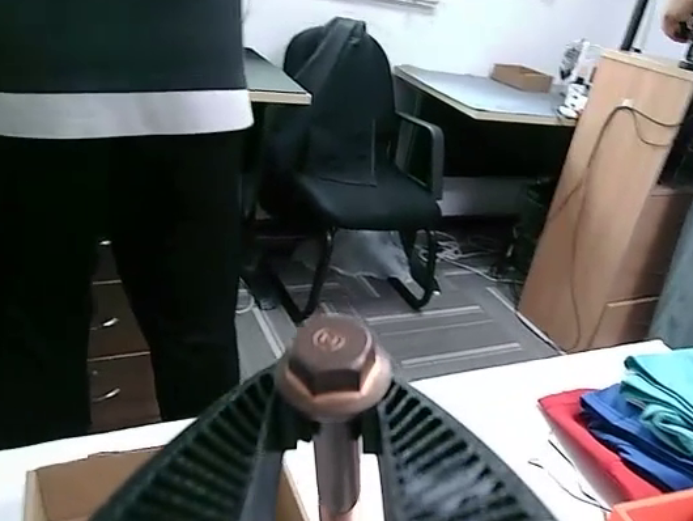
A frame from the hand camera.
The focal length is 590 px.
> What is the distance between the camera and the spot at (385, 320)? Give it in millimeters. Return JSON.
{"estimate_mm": 1815}
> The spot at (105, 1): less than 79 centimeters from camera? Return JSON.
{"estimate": true}
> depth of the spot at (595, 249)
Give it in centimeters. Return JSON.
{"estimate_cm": 174.7}
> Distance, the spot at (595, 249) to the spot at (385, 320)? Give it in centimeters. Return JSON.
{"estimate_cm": 66.3}
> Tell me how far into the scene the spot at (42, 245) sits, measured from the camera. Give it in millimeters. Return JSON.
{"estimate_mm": 772}
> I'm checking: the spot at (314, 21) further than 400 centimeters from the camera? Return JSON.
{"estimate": false}
